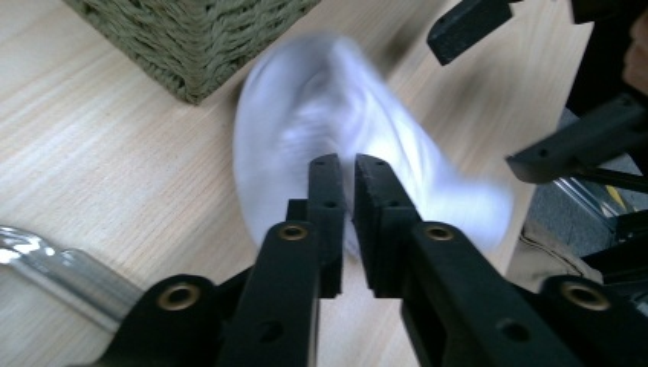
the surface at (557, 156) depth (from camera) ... 11.4 cm
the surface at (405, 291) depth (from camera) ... 7.5 cm
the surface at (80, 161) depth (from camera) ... 13.1 cm
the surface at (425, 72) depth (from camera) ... 21.1 cm
